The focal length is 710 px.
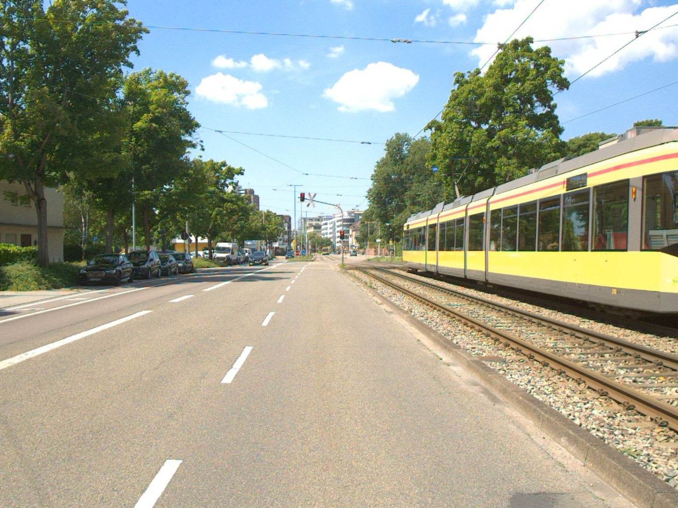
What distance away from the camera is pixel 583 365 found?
8.49m

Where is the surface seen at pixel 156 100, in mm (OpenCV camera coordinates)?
(-10997, -8821, 42350)

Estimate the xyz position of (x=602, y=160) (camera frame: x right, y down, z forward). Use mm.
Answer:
(5433, -1854, 14771)

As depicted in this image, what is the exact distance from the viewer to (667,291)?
11838mm

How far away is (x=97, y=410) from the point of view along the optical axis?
6622 millimetres

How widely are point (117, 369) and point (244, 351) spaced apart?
2111 millimetres

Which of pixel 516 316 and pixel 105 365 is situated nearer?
pixel 105 365

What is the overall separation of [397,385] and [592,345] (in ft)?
15.7

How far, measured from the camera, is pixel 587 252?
1493cm

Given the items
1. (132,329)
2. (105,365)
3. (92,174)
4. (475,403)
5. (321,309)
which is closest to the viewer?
(475,403)

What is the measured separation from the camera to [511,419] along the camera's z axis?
21.1 ft

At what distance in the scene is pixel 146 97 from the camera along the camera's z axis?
43685 millimetres

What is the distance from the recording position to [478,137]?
171 ft

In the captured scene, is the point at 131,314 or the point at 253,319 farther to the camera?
the point at 131,314

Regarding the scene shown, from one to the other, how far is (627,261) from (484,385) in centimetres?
626

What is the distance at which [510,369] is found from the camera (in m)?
8.87

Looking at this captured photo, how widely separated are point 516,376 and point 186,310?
1088cm

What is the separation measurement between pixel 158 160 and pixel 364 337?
34.3 metres

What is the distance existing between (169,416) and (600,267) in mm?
10391

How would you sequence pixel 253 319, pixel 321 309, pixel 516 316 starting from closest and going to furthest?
pixel 253 319
pixel 516 316
pixel 321 309

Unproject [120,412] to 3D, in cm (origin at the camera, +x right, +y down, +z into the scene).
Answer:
(-204, 140, 657)

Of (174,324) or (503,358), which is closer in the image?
(503,358)

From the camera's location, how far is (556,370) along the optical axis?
29.9ft
